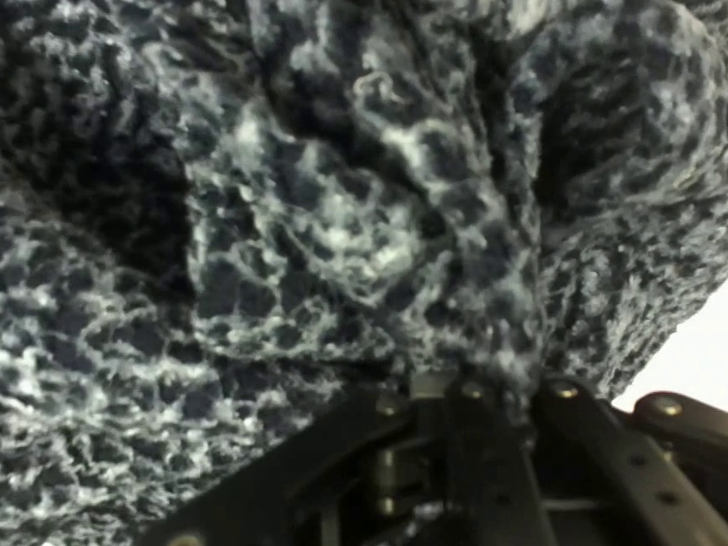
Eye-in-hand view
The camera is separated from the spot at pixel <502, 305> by 13.6 cm.
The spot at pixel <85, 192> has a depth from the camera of 23.4 cm.
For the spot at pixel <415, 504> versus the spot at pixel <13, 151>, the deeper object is the spot at pixel <13, 151>.
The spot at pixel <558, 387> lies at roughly 12.6 cm from the camera.
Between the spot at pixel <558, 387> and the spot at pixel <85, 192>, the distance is 18.8 cm.
